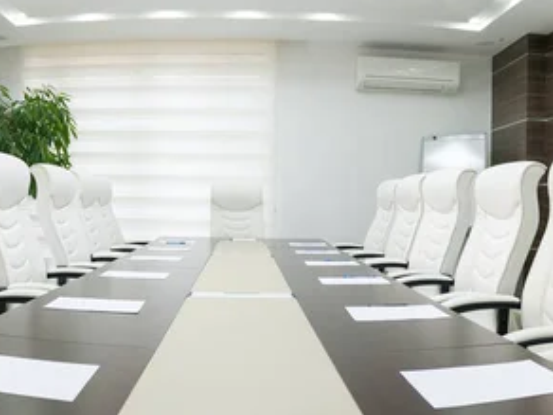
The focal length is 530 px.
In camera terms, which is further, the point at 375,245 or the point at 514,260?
the point at 375,245

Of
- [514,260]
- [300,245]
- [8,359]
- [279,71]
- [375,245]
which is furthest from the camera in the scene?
[279,71]

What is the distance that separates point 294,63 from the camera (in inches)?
240

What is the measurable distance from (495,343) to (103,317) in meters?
0.93

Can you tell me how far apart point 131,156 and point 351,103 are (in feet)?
8.65

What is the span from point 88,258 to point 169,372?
3049 mm

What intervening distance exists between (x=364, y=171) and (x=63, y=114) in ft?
11.0

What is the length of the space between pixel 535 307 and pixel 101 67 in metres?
5.42

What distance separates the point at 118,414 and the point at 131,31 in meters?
5.36

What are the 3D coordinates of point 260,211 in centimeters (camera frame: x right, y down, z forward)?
(-15, 3, 484)

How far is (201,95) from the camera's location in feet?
19.9

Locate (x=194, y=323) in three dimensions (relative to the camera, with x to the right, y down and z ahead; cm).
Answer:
(-20, 28, 129)

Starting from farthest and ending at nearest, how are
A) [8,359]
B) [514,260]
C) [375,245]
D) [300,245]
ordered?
[375,245], [300,245], [514,260], [8,359]

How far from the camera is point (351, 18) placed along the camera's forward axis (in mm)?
5101

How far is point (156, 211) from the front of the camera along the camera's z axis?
6.15 meters

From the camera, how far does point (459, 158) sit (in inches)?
237

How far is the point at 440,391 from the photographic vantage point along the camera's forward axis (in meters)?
0.84

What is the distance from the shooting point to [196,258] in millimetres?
2792

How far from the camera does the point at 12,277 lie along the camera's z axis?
2547mm

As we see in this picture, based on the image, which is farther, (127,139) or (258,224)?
(127,139)

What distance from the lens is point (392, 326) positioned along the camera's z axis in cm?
130

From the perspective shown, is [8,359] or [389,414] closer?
[389,414]

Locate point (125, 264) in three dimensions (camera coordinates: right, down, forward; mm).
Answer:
(-710, 267, 2480)
